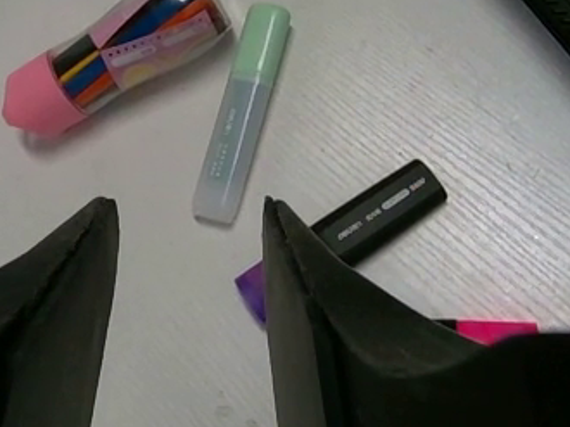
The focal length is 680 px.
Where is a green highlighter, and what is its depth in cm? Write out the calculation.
Position in the image: (242, 113)
Opposite edges: (211, 220), (273, 6)
Span in pixels = √((273 - 211)² + (220 - 6)²) = 223 px
Actual span ≈ 11.7 cm
Distance = focal length · actual span / span in pixels = 680 · 11.7 / 223 = 35.7 cm
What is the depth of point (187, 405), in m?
0.320
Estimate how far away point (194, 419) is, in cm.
31.7
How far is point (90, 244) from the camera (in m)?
0.119
